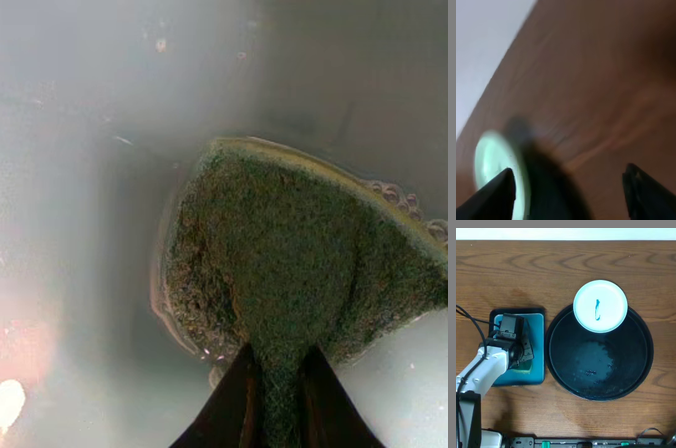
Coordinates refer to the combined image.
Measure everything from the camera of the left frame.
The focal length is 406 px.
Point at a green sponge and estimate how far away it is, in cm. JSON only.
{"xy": [301, 249], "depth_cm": 9.0}
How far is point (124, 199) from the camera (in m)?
0.094
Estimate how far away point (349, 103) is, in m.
0.095
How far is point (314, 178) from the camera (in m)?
0.090
